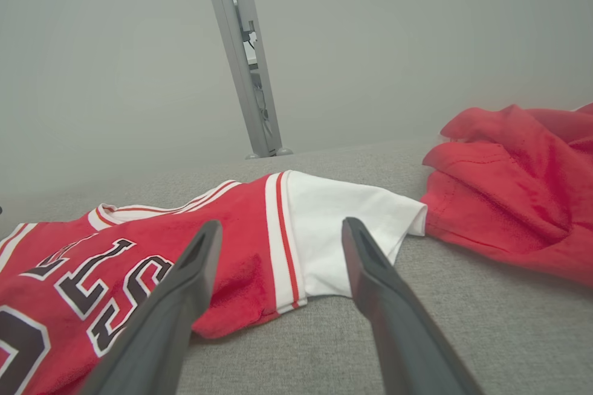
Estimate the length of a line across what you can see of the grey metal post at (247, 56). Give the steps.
Real size ≈ 7.1 cm
Edges: (228, 61), (264, 52)
Apparent size = √((264 − 228)² + (61 − 52)²) = 37 px
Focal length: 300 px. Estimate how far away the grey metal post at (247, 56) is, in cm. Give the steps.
Depth = focal length × real size / apparent size = 300 × 7.1 / 37 = 57.6 cm
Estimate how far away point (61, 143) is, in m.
0.670
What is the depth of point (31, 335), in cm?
15.7
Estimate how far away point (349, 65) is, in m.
0.544
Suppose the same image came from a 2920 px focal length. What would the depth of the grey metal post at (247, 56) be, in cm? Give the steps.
Depth = focal length × real size / apparent size = 2920 × 7.1 / 37 = 560.3 cm
